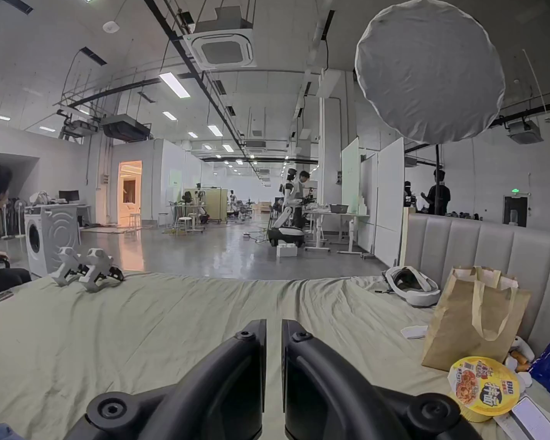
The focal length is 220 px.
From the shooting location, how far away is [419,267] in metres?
0.89

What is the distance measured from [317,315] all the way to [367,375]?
0.31 metres

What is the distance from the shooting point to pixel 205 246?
13.935 ft

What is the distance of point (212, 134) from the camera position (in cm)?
716.0

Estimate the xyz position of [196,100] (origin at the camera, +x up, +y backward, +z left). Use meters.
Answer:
(3.790, -5.981, 2.443)

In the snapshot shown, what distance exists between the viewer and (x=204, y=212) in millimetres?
6658

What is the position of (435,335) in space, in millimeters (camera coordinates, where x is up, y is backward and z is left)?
(-254, -360, -365)

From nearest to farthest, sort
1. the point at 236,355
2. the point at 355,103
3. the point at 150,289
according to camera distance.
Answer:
1. the point at 236,355
2. the point at 150,289
3. the point at 355,103

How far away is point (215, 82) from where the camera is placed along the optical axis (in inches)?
230.15

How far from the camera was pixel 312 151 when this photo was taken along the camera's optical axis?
277.84 inches

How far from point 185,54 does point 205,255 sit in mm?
3679

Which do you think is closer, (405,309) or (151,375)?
(151,375)

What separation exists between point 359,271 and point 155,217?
611.7cm

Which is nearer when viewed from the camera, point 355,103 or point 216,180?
point 355,103

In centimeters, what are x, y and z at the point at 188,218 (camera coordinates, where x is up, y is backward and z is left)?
(6.8, -546.0, 226.8)

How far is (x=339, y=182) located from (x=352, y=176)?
1731mm

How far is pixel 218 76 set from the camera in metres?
5.64

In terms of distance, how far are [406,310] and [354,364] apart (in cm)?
38.6

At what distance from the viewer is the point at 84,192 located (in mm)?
5338

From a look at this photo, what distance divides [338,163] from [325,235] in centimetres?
203.6

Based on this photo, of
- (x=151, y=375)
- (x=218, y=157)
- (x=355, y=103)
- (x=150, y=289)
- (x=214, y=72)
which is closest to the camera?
(x=151, y=375)

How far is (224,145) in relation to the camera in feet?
23.54

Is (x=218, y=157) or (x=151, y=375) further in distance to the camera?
(x=218, y=157)
